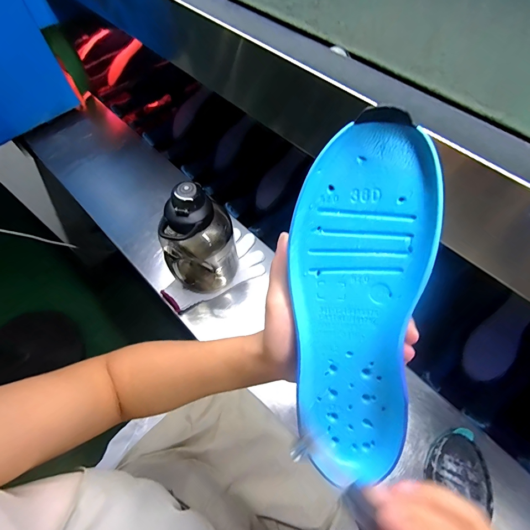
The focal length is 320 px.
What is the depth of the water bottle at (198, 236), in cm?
57.2
